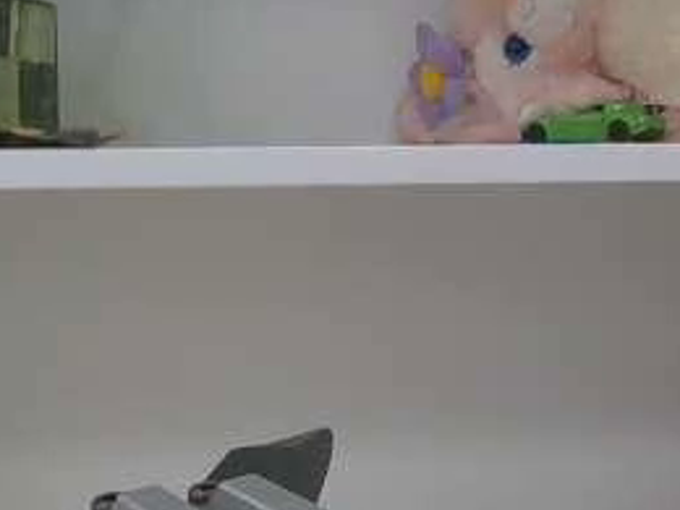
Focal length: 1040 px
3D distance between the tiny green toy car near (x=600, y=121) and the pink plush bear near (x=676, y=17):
3.8 inches
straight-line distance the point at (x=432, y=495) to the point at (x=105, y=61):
14.9 inches
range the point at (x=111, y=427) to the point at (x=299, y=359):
5.5 inches
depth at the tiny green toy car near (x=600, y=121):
21.1 inches
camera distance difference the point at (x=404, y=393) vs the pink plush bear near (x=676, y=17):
6.3 inches
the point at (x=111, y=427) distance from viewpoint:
30.0 inches
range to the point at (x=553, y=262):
28.2 inches
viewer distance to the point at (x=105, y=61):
29.0 inches
